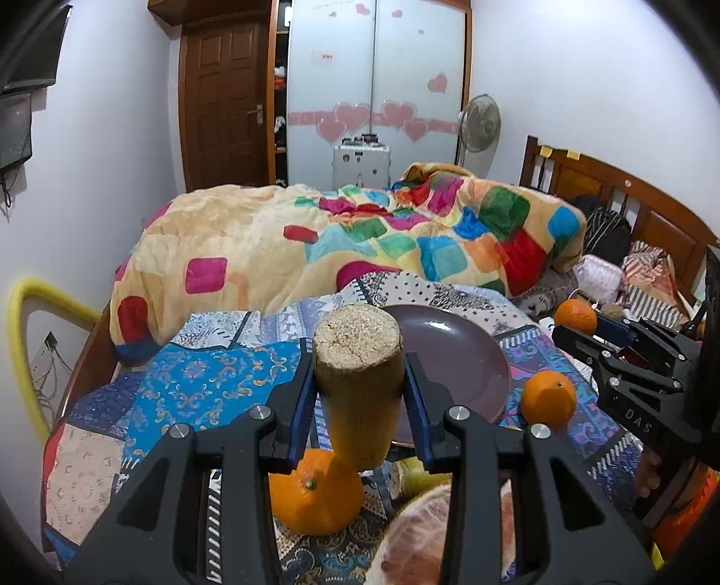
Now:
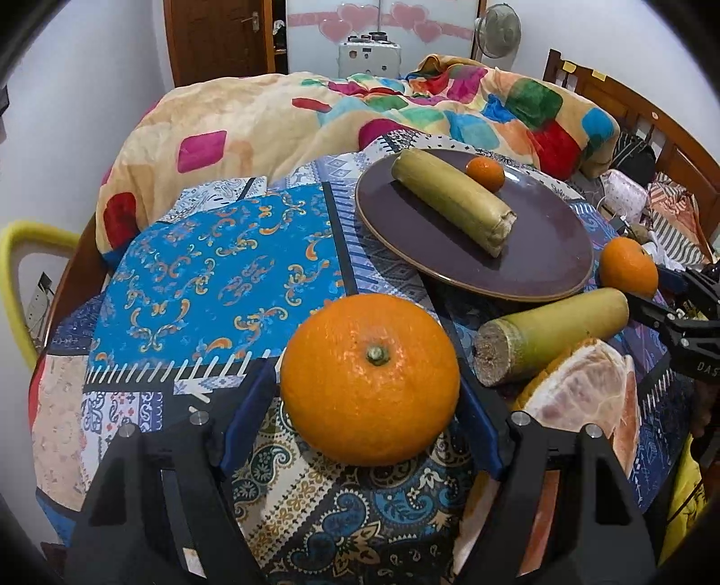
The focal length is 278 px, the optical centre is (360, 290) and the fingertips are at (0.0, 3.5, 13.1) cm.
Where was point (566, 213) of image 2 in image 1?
[493, 358]
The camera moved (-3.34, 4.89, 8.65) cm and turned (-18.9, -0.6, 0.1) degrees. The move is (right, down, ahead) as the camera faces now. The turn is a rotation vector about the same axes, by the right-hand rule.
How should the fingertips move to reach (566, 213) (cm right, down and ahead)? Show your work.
In image 1: (493, 358)
Lens distortion: too large to triangulate
Depth by eye ≈ 18.9 cm
Right of the camera ≈ 18.3 cm
Down from the camera ≈ -6.8 cm
Offset = (right, down, depth) − fingertips = (18.3, -6.8, 18.9) − (0.0, 3.5, 13.1) = (18.3, -10.3, 5.8) cm
Between the fingers? no
